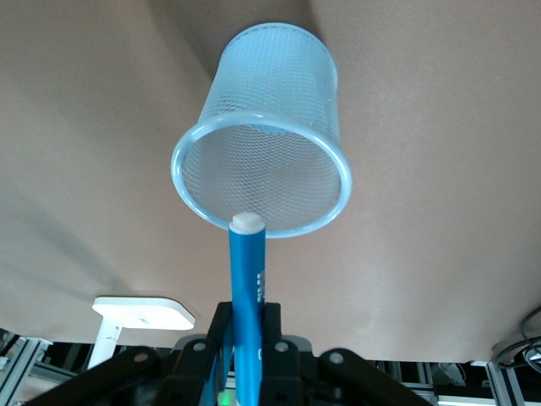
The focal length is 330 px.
Question: width of the blue cup in centimetres?
Answer: roughly 7.6 cm

Question: The blue cup near (279,101) from the blue marker near (246,296), distance in centimetres?
Answer: roughly 8.3 cm

Question: How long is the blue cup physically in centimetres?
Answer: roughly 12.1 cm

Question: How far from the camera would you say the blue cup is in centimetres?
Answer: roughly 13.8 cm

